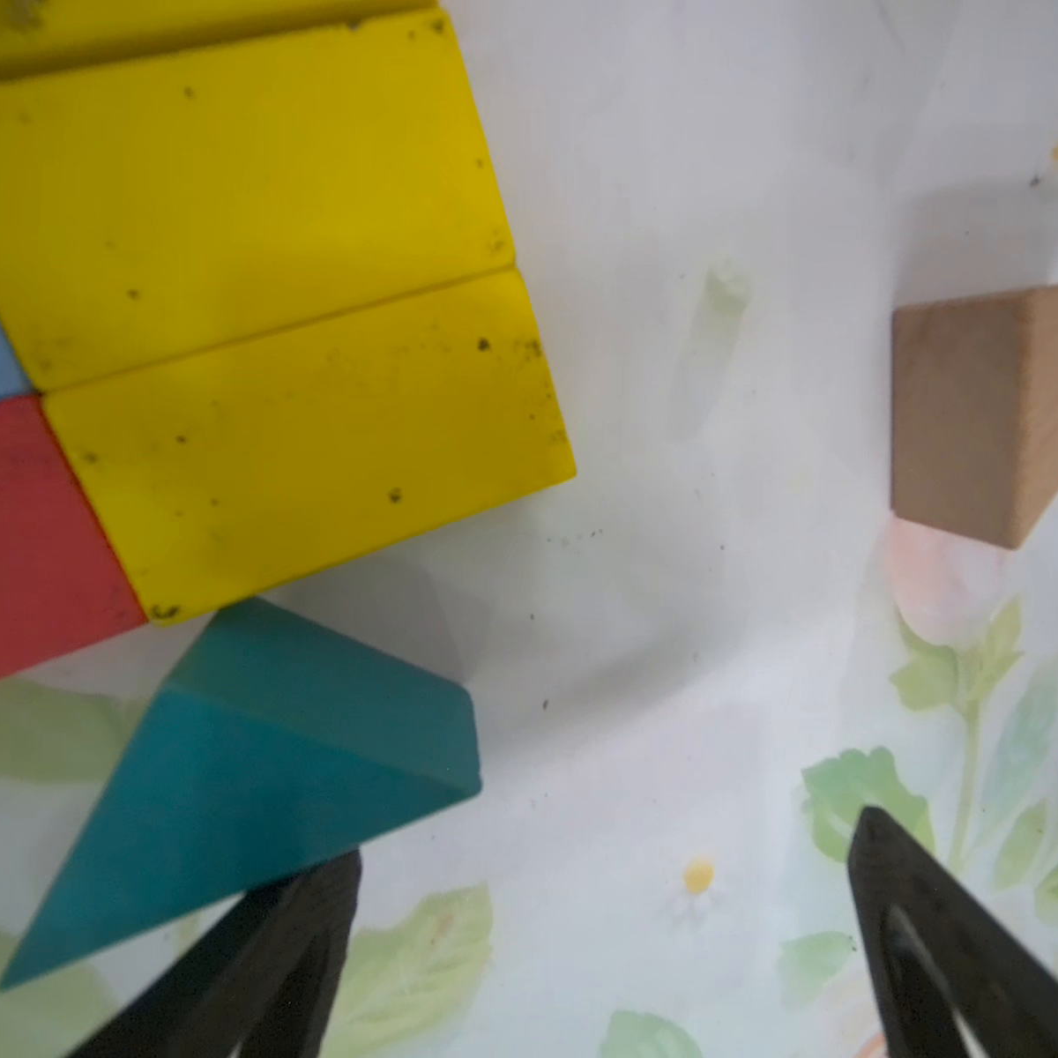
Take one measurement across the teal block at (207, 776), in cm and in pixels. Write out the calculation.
Physical size ≈ 2.7 cm
Opposite edges: (168, 678), (252, 887)
Apparent size = √((252 - 168)² + (887 - 678)²) = 225 px
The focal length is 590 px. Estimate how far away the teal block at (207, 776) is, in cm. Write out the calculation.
Depth = focal length · physical size / apparent size = 590 · 2.7 / 225 = 7.1 cm
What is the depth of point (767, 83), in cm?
10.5
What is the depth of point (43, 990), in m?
0.097
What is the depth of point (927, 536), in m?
0.135
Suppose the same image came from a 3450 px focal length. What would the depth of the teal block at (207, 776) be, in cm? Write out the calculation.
Depth = focal length · physical size / apparent size = 3450 · 2.7 / 225 = 41.4 cm
